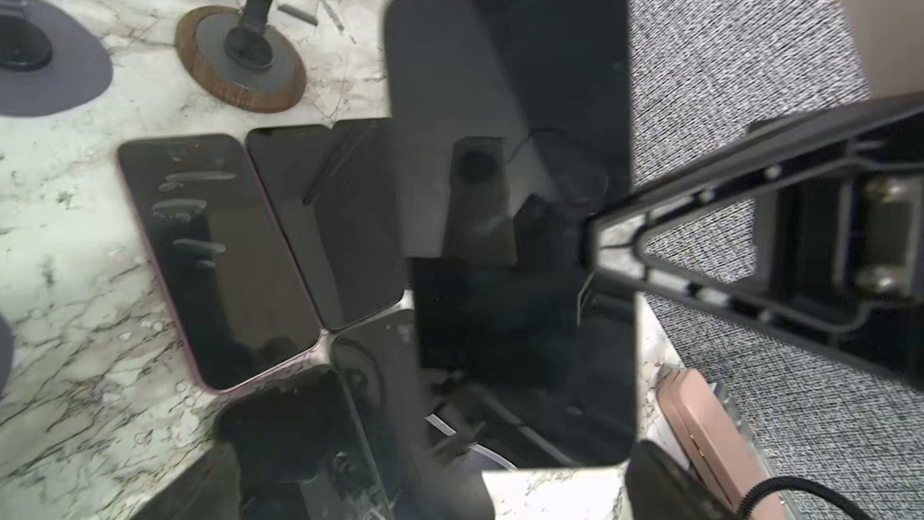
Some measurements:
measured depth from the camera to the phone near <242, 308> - 229 millimeters
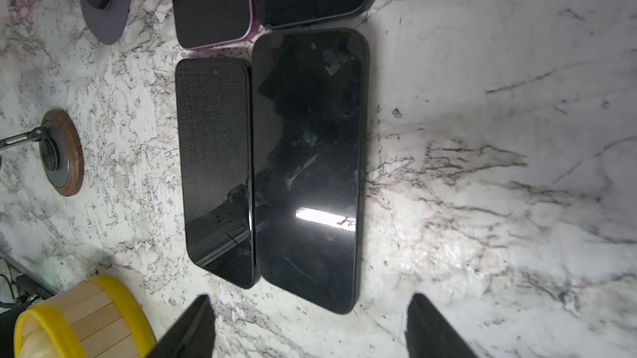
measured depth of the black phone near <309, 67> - 161 millimeters
